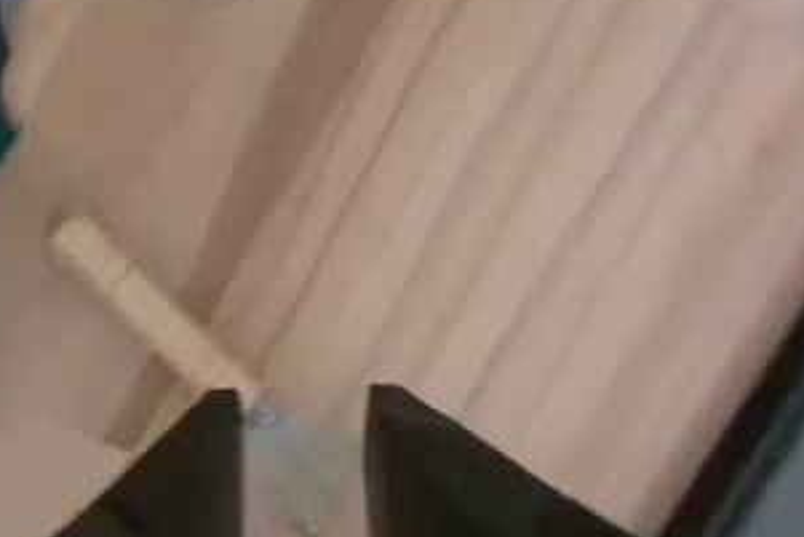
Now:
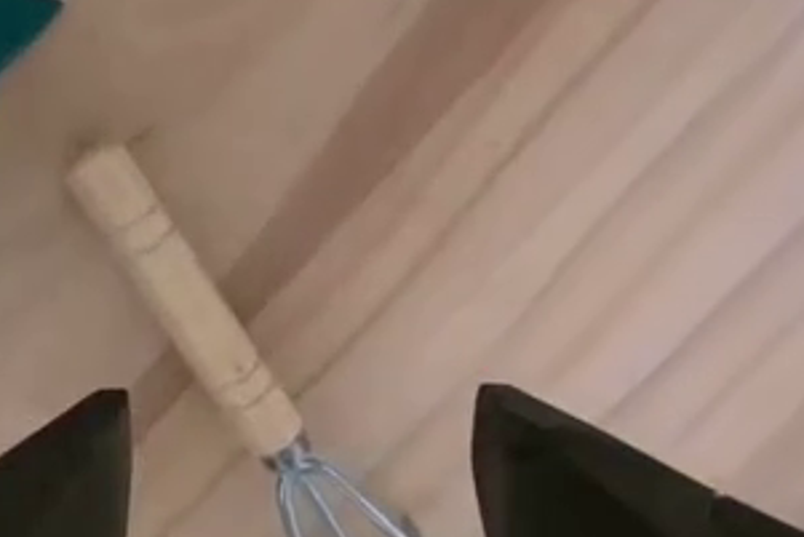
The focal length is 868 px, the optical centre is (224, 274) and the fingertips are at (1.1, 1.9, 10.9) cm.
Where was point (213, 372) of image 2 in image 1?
[186, 365]
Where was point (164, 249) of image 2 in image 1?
[129, 283]
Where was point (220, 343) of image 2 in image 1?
[186, 343]
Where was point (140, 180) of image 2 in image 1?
[102, 236]
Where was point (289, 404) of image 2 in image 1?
[245, 375]
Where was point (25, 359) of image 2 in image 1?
[42, 385]
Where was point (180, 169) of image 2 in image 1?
[130, 223]
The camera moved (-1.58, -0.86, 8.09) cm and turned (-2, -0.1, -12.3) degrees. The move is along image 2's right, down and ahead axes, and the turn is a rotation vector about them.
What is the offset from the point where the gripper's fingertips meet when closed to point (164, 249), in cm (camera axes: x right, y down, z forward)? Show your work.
In image 1: (129, 283)
Lens distortion: small
With the camera's turn undone = (129, 283) rotated by (2, 0.1, 12.3) degrees = (134, 233)
Parallax in x = 134 - 164 = -30 px
Pixels from centre = 134 - 224 = -90 px
Depth = (focal length · move right - pixels from centre · move ahead) / parallax = (868 · (-1.58) - (-90) · 8.09) / (-30) = (-1371.44 - (-728.1)) / (-30) = -643.34 / (-30) = 21.4 cm
Right of the camera = (x - centre x) · depth / focal length = (164 - 224) · 21.4 / 868 = -1.5 cm
Down from the camera = (y - centre y) · depth / focal length = (249 - 274) · 21.4 / 868 = -0.6 cm
Offset = (right, down, depth) - fingertips = (-1.5, -0.6, 21.4) - (1.1, 1.9, 10.9) = (-2.6, -2.5, 10.5) cm
Between the fingers? no
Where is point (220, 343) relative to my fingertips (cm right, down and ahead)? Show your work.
In image 1: (186, 343)
Lens distortion: small
With the camera's turn undone = (186, 343) rotated by (2, 0.1, 12.3) degrees = (177, 303)
Parallax in x = 177 - 220 = -43 px
Pixels from centre = 177 - 224 = -47 px
Depth = (focal length · move right - pixels from centre · move ahead) / parallax = (868 · (-1.58) - (-47) · 8.09) / (-43) = (-1371.44 - (-380.23)) / (-43) = -991.21 / (-43) = 23.1 cm
Right of the camera = (x - centre x) · depth / focal length = (220 - 224) · 23.1 / 868 = -0.1 cm
Down from the camera = (y - centre y) · depth / focal length = (343 - 274) · 23.1 / 868 = 1.8 cm
Offset = (right, down, depth) - fingertips = (-0.1, 1.8, 23.1) - (1.1, 1.9, 10.9) = (-1.2, -0.1, 12.2) cm
Between the fingers? no
